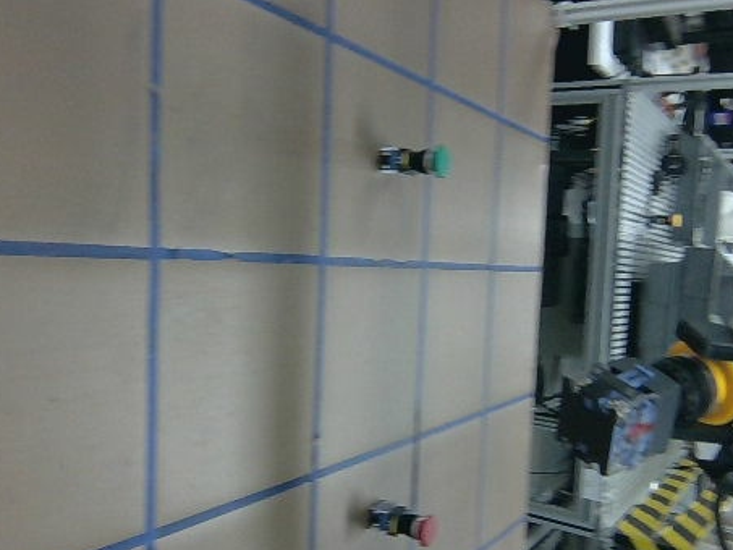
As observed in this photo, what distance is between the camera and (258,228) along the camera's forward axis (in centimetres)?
54.9

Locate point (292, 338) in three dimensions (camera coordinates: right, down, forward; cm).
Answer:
(-5.8, 5.0, 58.0)

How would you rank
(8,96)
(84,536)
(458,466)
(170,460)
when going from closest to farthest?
(8,96) < (84,536) < (170,460) < (458,466)

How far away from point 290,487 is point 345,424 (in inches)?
2.87

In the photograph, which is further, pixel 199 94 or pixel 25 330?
pixel 199 94

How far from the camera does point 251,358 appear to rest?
55.4 cm

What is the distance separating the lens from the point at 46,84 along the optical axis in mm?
435

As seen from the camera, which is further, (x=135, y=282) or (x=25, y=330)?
(x=135, y=282)

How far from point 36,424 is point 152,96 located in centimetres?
21.7

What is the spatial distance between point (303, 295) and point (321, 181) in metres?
0.09

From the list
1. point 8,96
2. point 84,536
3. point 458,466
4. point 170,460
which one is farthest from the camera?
point 458,466

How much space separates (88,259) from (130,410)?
10.4 centimetres

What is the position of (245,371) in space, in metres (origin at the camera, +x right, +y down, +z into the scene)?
(-0.090, 0.071, 0.550)

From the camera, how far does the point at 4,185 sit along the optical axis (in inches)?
16.68

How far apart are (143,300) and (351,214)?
200 millimetres

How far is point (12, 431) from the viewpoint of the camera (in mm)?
437

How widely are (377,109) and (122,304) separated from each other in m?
0.28

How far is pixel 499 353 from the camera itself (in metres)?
0.82

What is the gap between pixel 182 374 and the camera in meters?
0.51

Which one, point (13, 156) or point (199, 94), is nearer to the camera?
point (13, 156)

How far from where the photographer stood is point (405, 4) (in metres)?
0.68

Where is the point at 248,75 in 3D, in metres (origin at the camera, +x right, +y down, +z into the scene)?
(-0.083, -0.141, 0.533)

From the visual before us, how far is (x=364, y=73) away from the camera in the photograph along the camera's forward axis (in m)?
0.63
